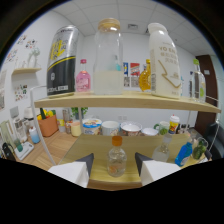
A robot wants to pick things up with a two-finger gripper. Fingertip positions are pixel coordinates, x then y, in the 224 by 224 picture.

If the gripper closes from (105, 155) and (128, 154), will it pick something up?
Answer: Yes

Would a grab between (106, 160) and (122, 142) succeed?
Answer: Yes

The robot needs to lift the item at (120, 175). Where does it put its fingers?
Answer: [[102, 153], [130, 152]]

